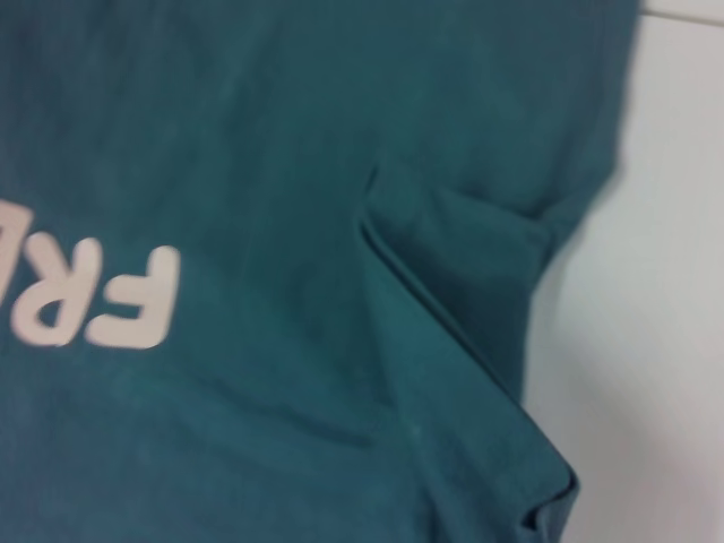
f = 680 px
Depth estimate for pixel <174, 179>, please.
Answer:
32.1cm
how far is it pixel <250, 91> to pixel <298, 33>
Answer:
3.8cm
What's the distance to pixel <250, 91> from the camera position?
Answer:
33.2cm
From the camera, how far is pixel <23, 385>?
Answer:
29.8cm
